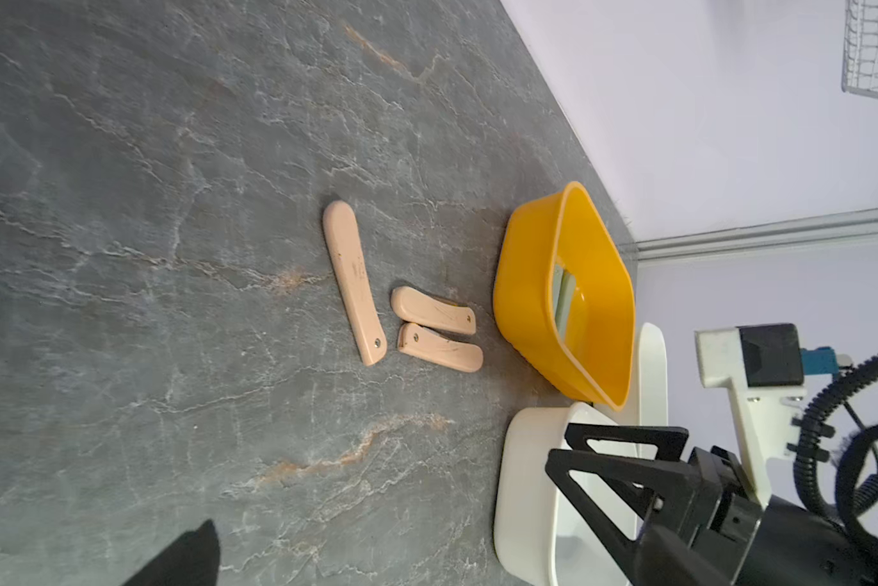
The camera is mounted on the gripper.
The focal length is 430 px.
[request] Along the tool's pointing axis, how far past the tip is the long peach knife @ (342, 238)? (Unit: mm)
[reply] 196mm
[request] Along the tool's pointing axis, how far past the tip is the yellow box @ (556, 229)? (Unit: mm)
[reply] 304mm
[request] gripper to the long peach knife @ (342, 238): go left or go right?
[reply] left
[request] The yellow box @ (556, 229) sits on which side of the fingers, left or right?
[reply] right
